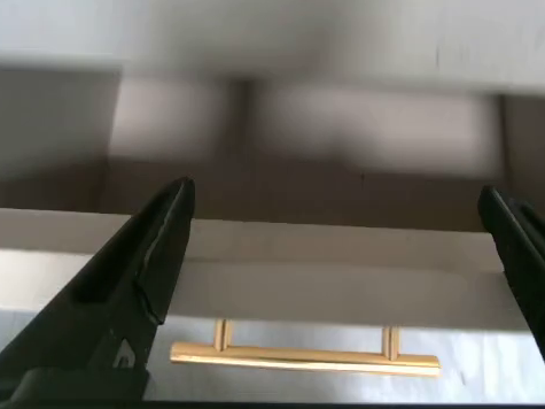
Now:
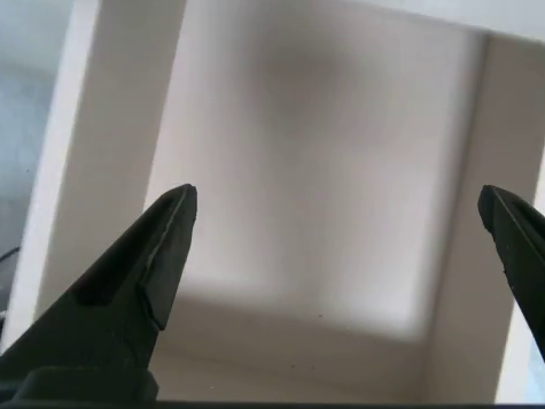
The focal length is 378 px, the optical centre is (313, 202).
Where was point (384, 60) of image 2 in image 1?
[381, 131]
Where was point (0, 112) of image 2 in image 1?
out of view
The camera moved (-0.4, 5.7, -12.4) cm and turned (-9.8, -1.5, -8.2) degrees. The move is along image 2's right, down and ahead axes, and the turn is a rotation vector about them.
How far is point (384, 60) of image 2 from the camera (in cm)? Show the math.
In image 1: (381, 131)
Lens distortion: small
With the camera's turn undone = (381, 131) rotated by (9.8, 1.5, 8.2) degrees = (409, 73)
Shift in x = 409 - 384 = 25 px
Pixels from centre = 409 - 313 = 96 px
Depth = (focal length × move right - pixels from centre × move ahead) / shift = (378 × (-0.4) - 96 × (-12.4)) / 25 = (-151.2 - (-1190.4)) / 25 = 1039.2 / 25 = 41.6 cm
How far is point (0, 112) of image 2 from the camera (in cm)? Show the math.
In image 1: out of view, so can't triangulate
Estimated depth ≈ 74.8 cm
